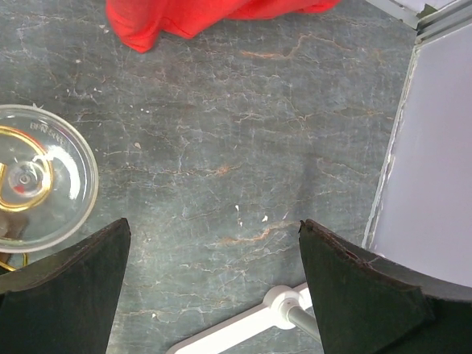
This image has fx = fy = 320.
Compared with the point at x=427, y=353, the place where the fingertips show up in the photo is higher.
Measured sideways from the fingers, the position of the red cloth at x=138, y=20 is 8 centimeters to the left.
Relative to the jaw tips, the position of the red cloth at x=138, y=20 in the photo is higher.
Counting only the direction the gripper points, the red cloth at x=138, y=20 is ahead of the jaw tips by 27 centimeters.
